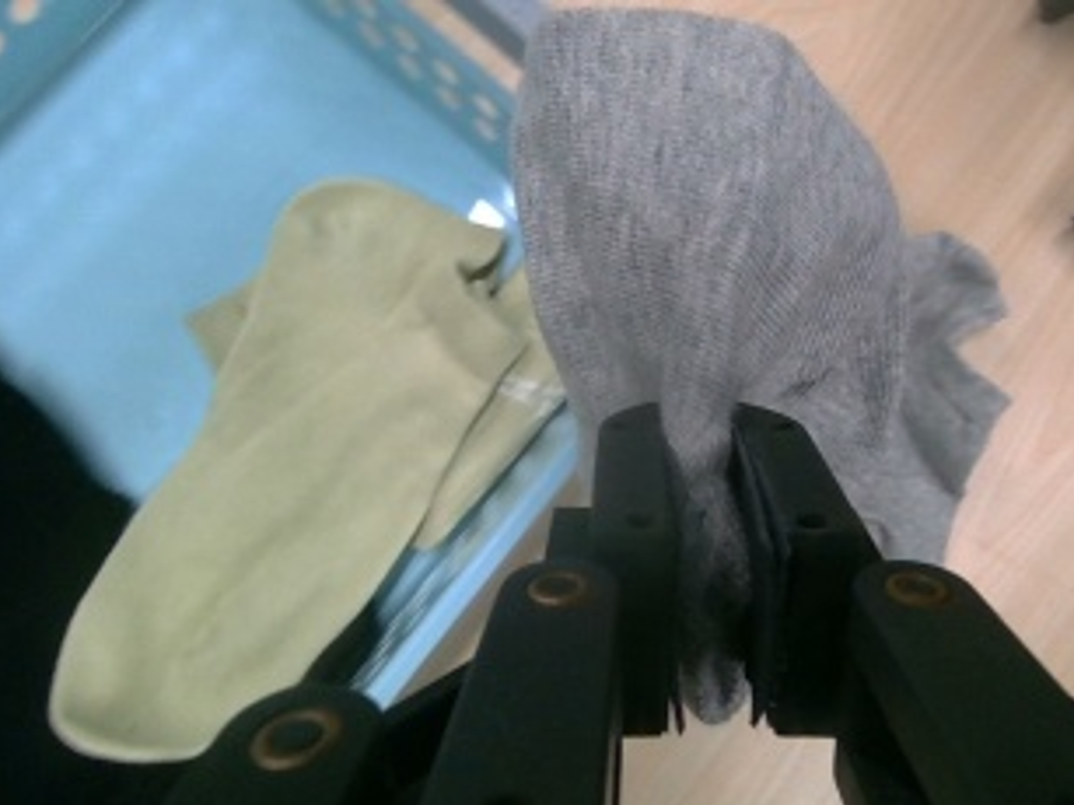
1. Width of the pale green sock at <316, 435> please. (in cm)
About 7.3 cm.
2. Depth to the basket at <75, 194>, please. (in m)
About 0.238 m.
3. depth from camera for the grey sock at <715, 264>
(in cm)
About 11.6 cm.
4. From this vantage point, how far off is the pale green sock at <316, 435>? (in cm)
About 23.8 cm.
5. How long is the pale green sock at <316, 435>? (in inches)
About 7.2 in.
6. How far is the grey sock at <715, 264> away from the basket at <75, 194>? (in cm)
About 22.8 cm.
